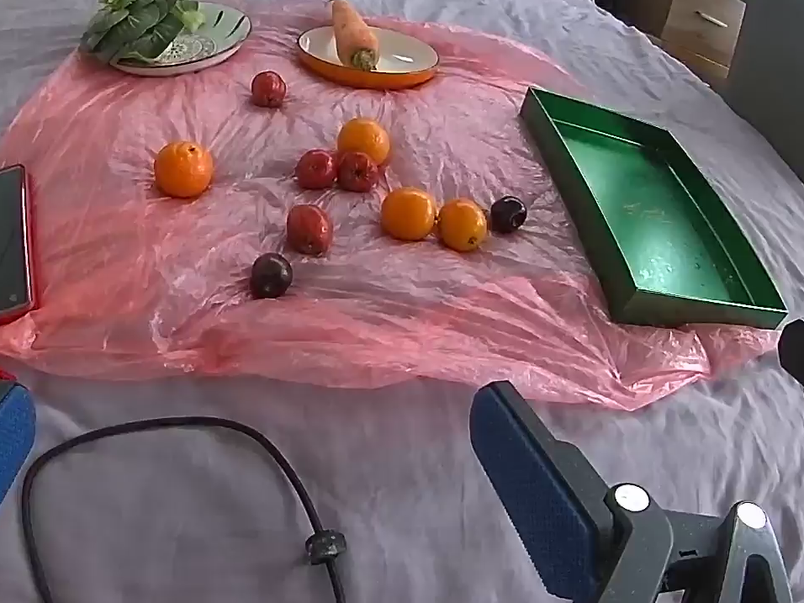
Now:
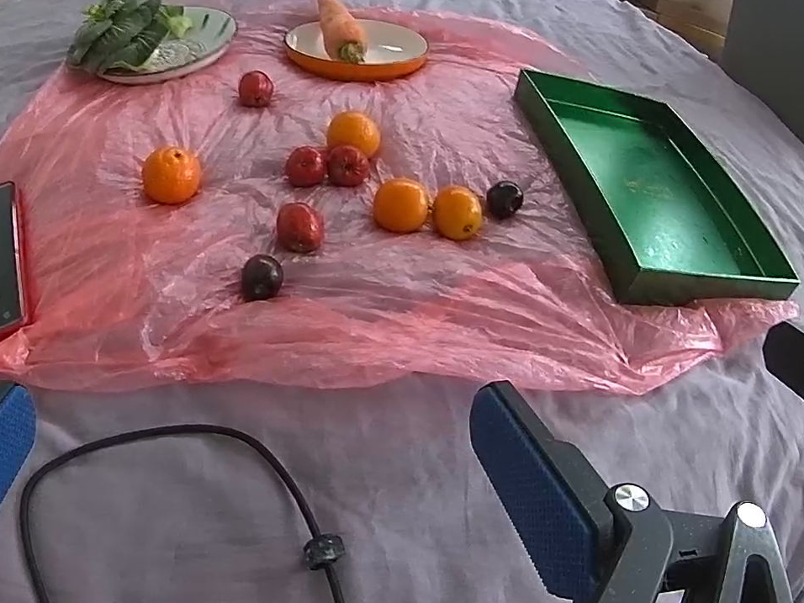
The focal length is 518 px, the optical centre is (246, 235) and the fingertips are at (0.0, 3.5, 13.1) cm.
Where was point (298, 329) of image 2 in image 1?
[306, 328]
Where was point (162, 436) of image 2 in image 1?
[167, 426]
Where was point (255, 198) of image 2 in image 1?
[265, 197]
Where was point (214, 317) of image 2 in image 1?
[223, 312]
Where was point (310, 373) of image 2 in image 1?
[319, 372]
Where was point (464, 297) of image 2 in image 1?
[467, 306]
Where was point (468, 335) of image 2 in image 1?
[469, 344]
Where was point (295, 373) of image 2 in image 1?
[304, 371]
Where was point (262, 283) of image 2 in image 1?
[271, 282]
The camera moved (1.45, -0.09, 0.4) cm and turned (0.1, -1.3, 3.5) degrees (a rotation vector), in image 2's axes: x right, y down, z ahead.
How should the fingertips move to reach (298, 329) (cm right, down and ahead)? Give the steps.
In image 1: (306, 328)
Lens distortion: small
Corrected for the turn = (306, 328) rotated by (-0.1, 1.3, -3.5) degrees = (324, 325)
Disparity in x = 324 - 298 = 26 px
Pixels from centre = 324 - 246 = 78 px
Depth = (focal length × move right - pixels from centre × move ahead) / disparity = (518 × 1.45 - 78 × 0.4) / 26 = (751.1 - 31.2) / 26 = 719.9 / 26 = 27.7 cm
Right of the camera = (x - centre x) × depth / focal length = (298 - 246) × 27.7 / 518 = 2.8 cm
Down from the camera = (y - centre y) × depth / focal length = (329 - 235) × 27.7 / 518 = 5.0 cm
Offset = (right, down, depth) - fingertips = (2.8, 5.0, 27.7) - (0.0, 3.5, 13.1) = (2.8, 1.5, 14.6) cm
Between the fingers? no
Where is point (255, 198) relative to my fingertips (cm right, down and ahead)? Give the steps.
In image 1: (265, 197)
Lens distortion: small
Corrected for the turn = (265, 197) rotated by (-0.1, 1.3, -3.5) degrees = (274, 196)
Disparity in x = 274 - 255 = 19 px
Pixels from centre = 274 - 246 = 28 px
Depth = (focal length × move right - pixels from centre × move ahead) / disparity = (518 × 1.45 - 28 × 0.4) / 19 = (751.1 - 11.2) / 19 = 739.9 / 19 = 38.9 cm
Right of the camera = (x - centre x) × depth / focal length = (255 - 246) × 38.9 / 518 = 0.7 cm
Down from the camera = (y - centre y) × depth / focal length = (198 - 235) × 38.9 / 518 = -2.8 cm
Offset = (right, down, depth) - fingertips = (0.7, -2.8, 38.9) - (0.0, 3.5, 13.1) = (0.7, -6.3, 25.8) cm
Between the fingers? no
